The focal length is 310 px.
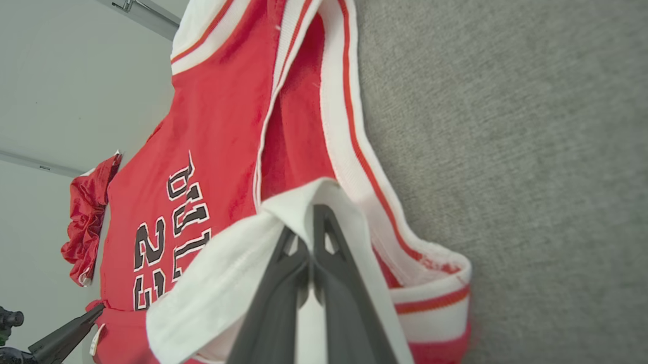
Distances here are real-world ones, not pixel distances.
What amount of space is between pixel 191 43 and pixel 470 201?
0.212 meters

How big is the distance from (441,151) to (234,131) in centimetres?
12.6

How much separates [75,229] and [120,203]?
0.214m

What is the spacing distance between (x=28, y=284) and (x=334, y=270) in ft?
5.232

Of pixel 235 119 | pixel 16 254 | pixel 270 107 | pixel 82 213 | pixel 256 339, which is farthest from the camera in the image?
pixel 16 254

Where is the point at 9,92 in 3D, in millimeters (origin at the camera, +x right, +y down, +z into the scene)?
(-890, -255, 790)

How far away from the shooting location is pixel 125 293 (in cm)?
29.7

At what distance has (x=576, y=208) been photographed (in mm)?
84

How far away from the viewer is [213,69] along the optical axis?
215mm

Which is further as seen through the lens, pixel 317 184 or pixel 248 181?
pixel 248 181

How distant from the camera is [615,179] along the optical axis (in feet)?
0.260

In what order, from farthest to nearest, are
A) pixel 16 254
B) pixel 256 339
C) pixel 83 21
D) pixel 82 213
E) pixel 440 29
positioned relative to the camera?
pixel 16 254 → pixel 83 21 → pixel 82 213 → pixel 440 29 → pixel 256 339

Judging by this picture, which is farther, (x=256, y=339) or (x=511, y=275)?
(x=511, y=275)

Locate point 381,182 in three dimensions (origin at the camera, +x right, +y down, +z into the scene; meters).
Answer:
(0.021, 0.000, 0.114)

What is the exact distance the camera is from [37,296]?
1.117 meters

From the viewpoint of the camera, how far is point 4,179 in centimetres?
103.3

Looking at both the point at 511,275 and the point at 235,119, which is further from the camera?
the point at 235,119

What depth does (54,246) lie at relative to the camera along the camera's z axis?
3.783 ft

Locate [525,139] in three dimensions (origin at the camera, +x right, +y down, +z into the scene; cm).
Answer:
(5.8, -1.2, 9.4)

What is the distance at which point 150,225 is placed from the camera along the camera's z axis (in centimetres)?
27.8

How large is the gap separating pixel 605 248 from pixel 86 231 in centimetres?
62.1

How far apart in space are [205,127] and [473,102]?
0.560 feet

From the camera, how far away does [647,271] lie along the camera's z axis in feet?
0.241
